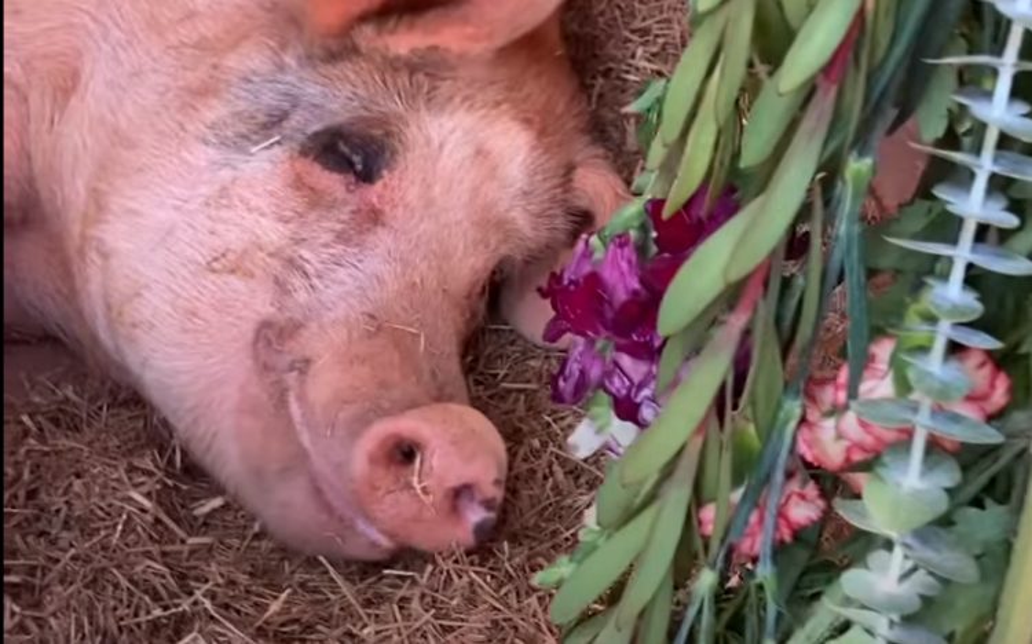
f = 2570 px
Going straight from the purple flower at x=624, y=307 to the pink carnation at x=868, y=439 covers ten centimetres.
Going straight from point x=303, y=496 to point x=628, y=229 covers seventeen centimetres.
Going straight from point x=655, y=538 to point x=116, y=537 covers twenty centimetres.
